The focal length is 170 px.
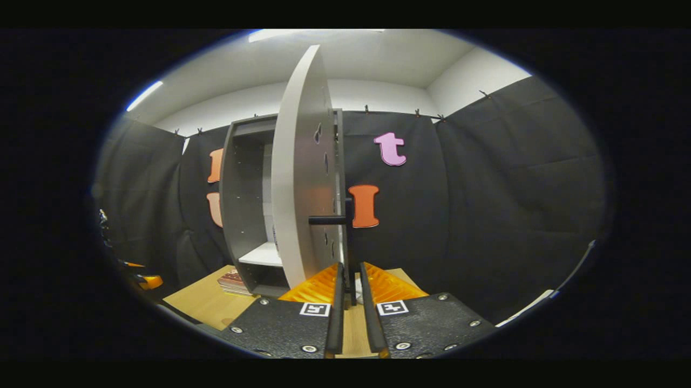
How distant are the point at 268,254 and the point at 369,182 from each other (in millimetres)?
696

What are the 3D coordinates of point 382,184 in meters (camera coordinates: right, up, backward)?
(0.214, 0.149, -0.937)

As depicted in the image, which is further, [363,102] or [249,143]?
[363,102]

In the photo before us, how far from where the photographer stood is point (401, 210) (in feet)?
3.068

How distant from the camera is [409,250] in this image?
3.097ft

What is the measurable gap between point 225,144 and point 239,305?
0.712m

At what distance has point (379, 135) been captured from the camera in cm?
92.5

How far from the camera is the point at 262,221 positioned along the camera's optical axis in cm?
76.1

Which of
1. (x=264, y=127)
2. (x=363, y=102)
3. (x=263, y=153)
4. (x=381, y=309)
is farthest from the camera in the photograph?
(x=363, y=102)

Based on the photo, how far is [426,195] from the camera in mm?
917

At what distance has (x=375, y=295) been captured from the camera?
87 mm

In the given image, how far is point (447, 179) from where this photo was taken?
89.8 cm

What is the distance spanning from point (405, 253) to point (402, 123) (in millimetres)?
974

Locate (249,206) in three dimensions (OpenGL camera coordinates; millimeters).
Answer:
(-436, 2, -646)

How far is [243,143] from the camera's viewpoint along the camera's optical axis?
536 mm

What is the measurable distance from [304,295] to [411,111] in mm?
1479
